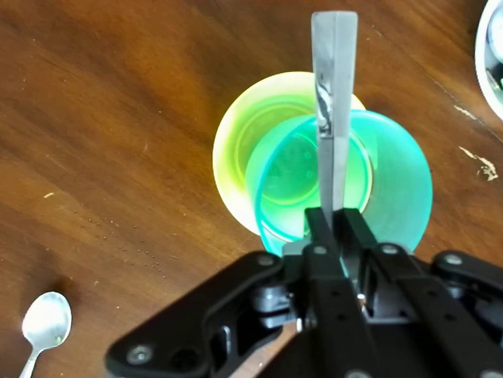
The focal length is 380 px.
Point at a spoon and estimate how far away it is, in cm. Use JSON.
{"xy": [45, 324], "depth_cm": 30.2}
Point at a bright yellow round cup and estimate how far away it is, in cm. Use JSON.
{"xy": [279, 100], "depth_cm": 27.7}
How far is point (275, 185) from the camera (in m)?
0.307
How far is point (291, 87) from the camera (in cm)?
27.0
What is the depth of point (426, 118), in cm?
33.4
